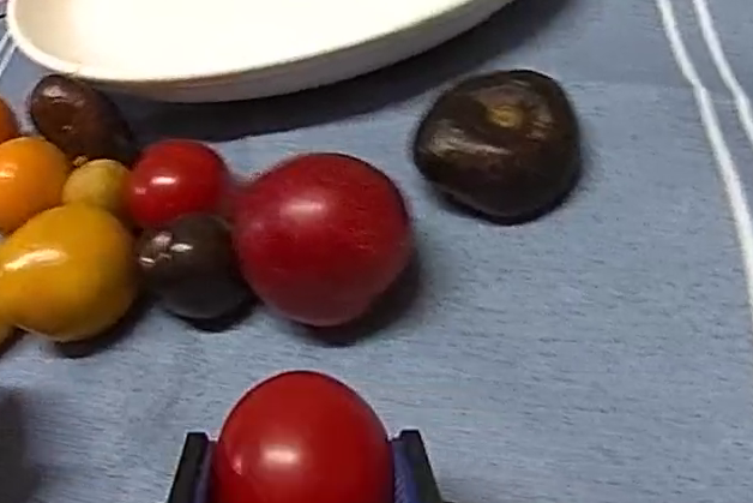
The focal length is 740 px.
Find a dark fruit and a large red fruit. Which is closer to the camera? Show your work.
Dark fruit: at (499, 142), depth ≈ 18.4 cm
Large red fruit: at (321, 238), depth ≈ 16.2 cm
Depths: 16.2 < 18.4
Closer to the camera: large red fruit
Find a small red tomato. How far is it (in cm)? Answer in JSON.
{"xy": [303, 469], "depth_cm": 10.7}
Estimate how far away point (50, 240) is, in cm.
18.7
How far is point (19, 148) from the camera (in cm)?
22.6
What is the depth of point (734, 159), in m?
0.180
